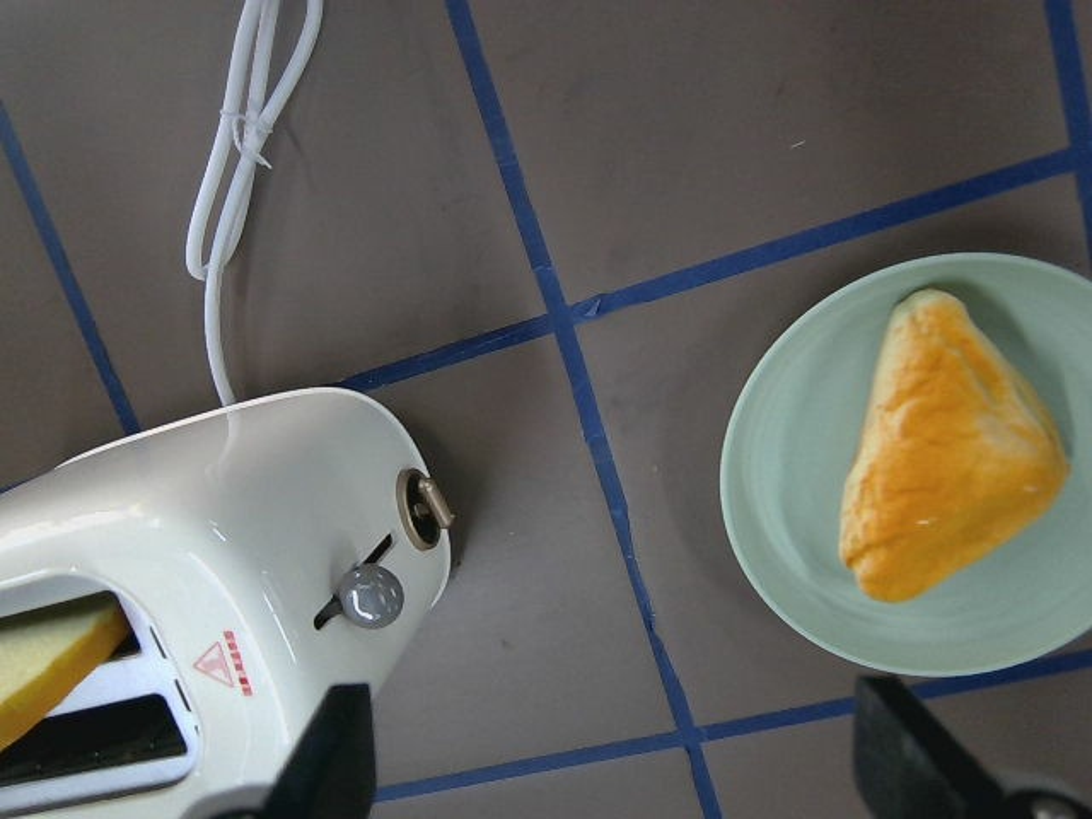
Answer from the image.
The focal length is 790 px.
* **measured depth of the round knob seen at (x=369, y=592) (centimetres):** 28.2
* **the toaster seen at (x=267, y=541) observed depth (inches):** 10.8
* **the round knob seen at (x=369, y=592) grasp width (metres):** 0.023
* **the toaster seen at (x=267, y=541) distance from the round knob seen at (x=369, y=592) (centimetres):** 4.0
